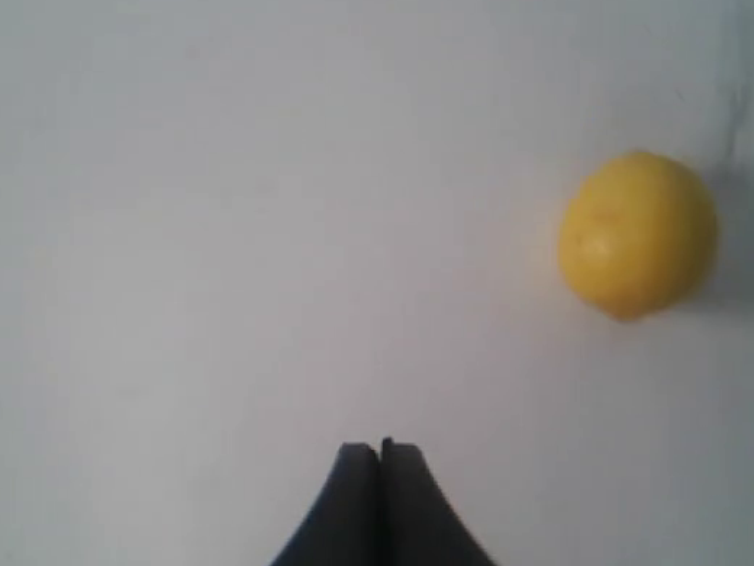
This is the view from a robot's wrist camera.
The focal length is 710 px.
Operator: gripper pushed 32 centimetres where it points... still short of the lemon? True or false?
Robot: False
Operator: I'm trying to aim at the lemon — tell me the sideways and up/down shift. In cm, please.
Robot: Right 8.9 centimetres, up 1.0 centimetres
